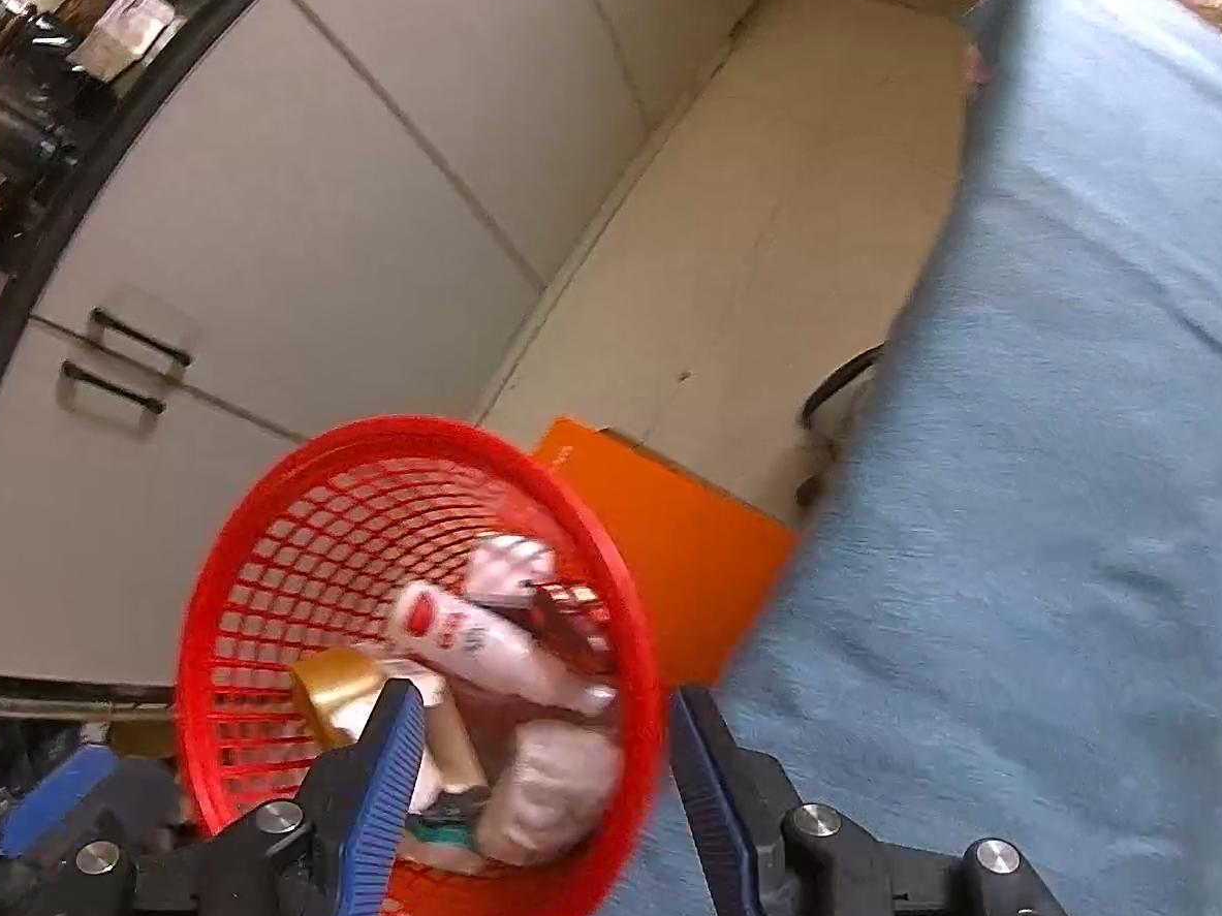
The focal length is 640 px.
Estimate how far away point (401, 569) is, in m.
0.301
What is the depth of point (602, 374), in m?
0.995
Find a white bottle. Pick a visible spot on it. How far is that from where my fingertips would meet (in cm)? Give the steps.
Where the fingertips would meet: at (547, 707), depth: about 12.9 cm
White bottle: at (447, 631), depth: about 25.7 cm
Forward = object depth - fingertip depth = 25.7 - 12.9 = 12.8 cm
Right of the fingertips: about -4.0 cm
Down from the fingertips: about 0.4 cm
Total distance = sqrt(forward^2 + right^2 + down^2) = sqrt(12.8^2 + (-4.0)^2 + 0.4^2) = 13.4 cm
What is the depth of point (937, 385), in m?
0.154
